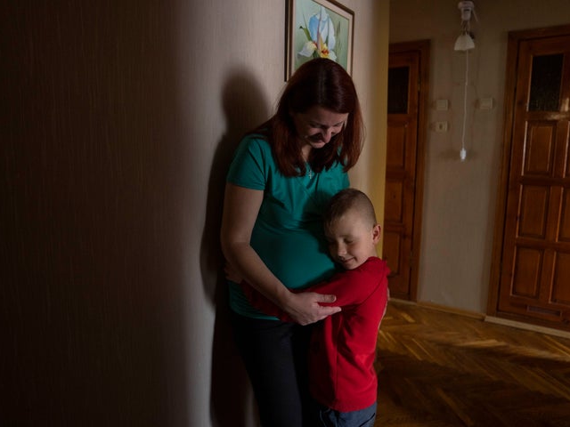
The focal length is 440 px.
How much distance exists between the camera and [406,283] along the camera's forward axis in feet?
11.5

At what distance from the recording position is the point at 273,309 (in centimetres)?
109

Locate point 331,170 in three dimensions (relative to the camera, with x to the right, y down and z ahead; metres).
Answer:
(0.13, -0.12, 1.24)

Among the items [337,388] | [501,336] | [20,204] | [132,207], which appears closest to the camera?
[20,204]

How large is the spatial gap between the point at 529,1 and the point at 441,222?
60.4 inches

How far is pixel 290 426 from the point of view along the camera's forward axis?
117 centimetres

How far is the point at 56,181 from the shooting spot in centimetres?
77

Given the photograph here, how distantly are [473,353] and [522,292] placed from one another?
0.72 meters

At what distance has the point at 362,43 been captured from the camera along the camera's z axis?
6.29 ft

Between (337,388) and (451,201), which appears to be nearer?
(337,388)

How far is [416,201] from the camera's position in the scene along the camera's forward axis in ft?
11.0

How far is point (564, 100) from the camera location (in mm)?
2735

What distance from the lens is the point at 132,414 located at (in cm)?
100

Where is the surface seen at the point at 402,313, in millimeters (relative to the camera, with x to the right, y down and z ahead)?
(870, 745, 3288)

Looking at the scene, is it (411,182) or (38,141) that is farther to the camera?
(411,182)

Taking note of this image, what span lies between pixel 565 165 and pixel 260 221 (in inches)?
97.2

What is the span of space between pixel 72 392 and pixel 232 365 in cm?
54

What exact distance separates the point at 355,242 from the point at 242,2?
2.31 ft

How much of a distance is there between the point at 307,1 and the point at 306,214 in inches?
29.0

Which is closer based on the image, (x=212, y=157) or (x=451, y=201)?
(x=212, y=157)

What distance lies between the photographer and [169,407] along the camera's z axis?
111 cm

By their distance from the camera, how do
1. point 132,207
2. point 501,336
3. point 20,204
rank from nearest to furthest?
point 20,204 < point 132,207 < point 501,336

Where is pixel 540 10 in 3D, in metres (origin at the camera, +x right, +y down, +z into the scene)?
(1.58, -1.26, 2.75)
